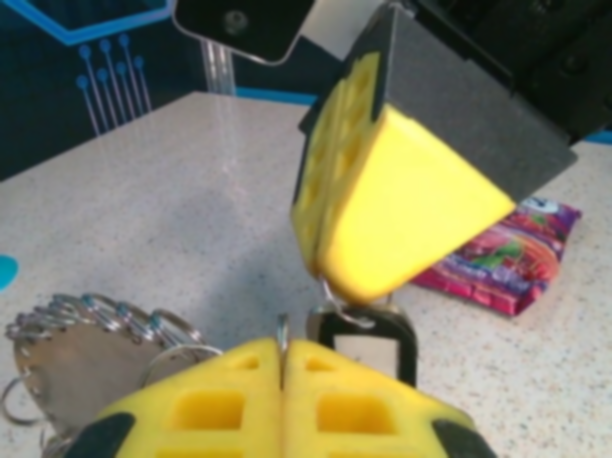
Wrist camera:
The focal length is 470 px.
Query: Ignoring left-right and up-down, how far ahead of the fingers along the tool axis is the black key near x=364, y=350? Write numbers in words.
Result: seven millimetres
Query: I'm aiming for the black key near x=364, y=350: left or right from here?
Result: right
